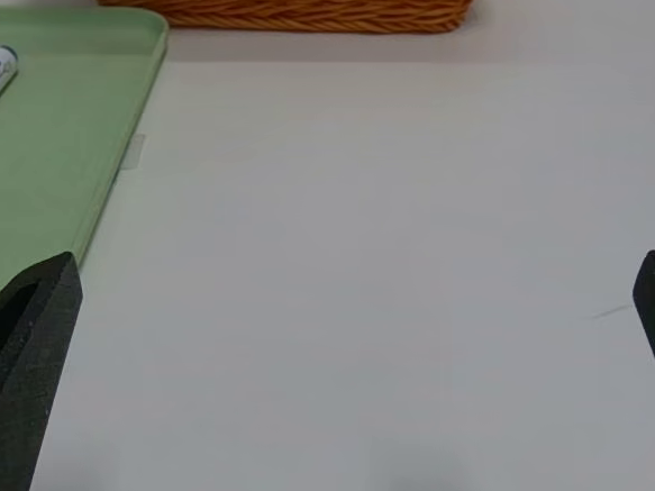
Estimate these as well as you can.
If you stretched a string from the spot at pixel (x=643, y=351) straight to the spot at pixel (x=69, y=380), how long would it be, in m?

Straight line: 0.196 m.

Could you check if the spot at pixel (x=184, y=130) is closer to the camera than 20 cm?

no

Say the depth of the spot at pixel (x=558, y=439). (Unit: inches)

Depth: 8.8 in.

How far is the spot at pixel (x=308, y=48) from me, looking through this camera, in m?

Approximately 0.439 m.

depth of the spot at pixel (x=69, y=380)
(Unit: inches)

Depth: 9.3 in.

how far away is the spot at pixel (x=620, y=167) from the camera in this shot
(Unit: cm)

Around 34.6 cm.

